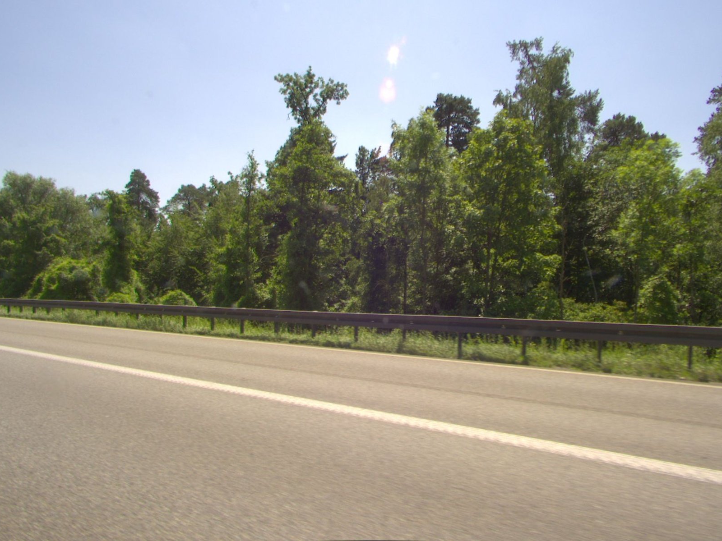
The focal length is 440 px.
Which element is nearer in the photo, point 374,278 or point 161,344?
point 161,344

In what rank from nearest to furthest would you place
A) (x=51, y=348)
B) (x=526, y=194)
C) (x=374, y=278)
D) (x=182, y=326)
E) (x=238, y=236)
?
1. (x=51, y=348)
2. (x=182, y=326)
3. (x=526, y=194)
4. (x=374, y=278)
5. (x=238, y=236)

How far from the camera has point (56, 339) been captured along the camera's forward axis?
11.8 metres

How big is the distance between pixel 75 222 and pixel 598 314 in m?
52.8

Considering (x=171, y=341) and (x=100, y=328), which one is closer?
(x=171, y=341)

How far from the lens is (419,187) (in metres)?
18.7

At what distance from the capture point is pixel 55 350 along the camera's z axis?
9937 millimetres

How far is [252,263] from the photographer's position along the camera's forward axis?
91.7 feet

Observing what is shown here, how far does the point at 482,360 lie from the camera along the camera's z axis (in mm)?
8430

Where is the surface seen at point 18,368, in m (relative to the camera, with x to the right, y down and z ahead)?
(-5.99, 1.64, 7.86)

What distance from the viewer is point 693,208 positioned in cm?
1859

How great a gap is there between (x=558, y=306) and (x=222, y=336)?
14.2 metres

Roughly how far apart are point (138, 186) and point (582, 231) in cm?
6634

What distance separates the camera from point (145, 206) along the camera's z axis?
226 feet

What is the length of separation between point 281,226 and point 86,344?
85.4ft

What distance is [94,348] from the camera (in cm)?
1007

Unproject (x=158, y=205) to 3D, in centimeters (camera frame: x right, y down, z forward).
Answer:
(-3216, -991, 7144)

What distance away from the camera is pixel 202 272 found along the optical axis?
127 feet

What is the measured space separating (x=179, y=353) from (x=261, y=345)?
1939 millimetres

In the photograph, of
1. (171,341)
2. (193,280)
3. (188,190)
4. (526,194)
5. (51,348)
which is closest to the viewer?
(51,348)

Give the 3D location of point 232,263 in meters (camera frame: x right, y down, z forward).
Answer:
(-8.56, -0.46, 29.76)

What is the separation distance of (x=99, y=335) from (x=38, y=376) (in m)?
5.84

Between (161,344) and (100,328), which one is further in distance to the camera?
(100,328)
